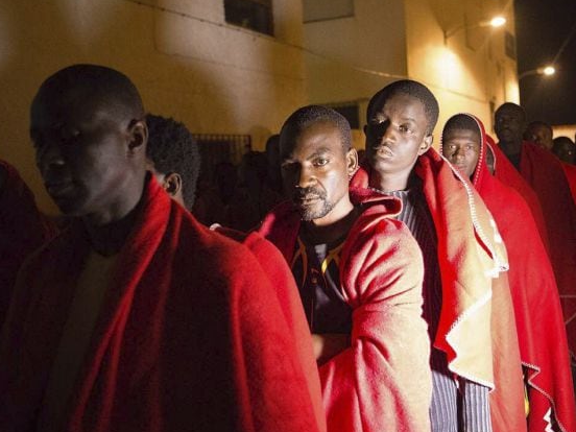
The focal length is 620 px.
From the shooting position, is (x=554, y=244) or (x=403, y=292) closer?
(x=403, y=292)

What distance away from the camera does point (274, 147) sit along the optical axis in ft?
19.4

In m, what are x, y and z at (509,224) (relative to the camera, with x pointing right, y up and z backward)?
(1.11, -0.04, -3.05)

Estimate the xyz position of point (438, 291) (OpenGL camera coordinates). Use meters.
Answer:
(0.61, -0.31, -2.49)

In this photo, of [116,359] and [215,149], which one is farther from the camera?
[215,149]

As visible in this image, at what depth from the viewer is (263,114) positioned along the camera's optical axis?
1050 centimetres

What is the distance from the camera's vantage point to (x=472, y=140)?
332 cm

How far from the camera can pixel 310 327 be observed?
219 cm

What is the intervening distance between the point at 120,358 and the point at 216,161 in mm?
8071

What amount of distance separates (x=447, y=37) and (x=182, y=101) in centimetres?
1248

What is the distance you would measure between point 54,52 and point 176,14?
2254mm

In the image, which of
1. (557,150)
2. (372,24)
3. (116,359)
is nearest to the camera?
(116,359)

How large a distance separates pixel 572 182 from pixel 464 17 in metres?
18.5

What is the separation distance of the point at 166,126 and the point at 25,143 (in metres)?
5.01

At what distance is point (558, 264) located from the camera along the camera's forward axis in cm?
410

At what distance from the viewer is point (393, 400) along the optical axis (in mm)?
1926

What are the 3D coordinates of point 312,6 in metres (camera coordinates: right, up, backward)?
(0.68, 5.79, -17.11)

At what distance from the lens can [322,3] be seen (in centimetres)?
1706

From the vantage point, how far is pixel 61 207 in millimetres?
1548

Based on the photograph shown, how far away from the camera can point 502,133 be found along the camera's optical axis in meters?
4.64

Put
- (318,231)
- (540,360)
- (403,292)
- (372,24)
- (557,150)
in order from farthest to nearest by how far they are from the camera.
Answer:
(372,24), (557,150), (540,360), (318,231), (403,292)

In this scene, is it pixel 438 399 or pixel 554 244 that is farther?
pixel 554 244

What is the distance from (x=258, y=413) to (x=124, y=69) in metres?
7.31
